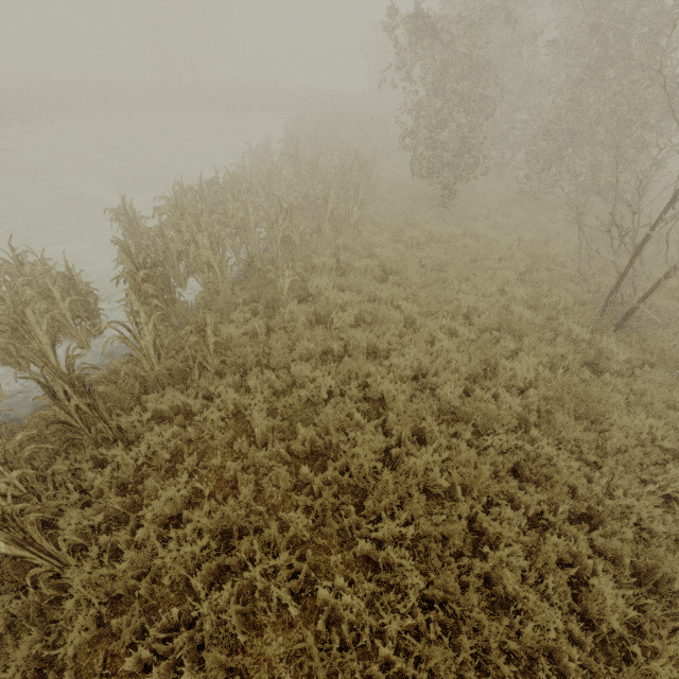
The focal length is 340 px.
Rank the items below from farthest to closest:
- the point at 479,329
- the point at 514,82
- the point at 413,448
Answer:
the point at 514,82, the point at 479,329, the point at 413,448

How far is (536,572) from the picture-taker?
12.2ft

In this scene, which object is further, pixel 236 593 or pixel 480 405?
pixel 480 405

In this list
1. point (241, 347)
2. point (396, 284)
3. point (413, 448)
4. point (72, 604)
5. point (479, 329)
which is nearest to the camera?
point (72, 604)

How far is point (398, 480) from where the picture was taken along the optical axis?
4.33m

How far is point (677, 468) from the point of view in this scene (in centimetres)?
479

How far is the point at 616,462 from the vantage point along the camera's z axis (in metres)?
5.12

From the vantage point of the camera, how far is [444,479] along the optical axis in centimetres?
438

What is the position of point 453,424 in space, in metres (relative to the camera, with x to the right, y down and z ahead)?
(1.89, 1.41, 5.62)

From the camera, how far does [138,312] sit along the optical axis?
627 cm

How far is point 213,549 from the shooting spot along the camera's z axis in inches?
160

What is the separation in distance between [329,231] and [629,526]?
8.52m

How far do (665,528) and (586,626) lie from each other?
1738mm

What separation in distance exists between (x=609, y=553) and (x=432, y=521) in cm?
212

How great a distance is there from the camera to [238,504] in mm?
4395

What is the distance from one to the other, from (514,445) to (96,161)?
923 inches

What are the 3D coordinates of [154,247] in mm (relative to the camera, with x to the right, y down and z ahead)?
(-5313, -2633, 9742)

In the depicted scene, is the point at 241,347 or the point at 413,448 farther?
the point at 241,347

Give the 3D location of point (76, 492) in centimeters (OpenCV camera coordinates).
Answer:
(-324, 189, 418)

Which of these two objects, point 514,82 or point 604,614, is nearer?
point 604,614

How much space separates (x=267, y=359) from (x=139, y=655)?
171 inches

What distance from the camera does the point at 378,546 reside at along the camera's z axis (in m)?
4.22
